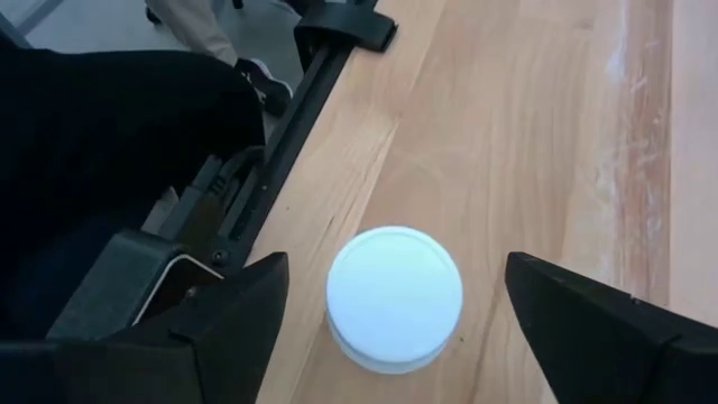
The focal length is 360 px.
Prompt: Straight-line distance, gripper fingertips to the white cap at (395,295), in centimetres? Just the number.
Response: 2.3

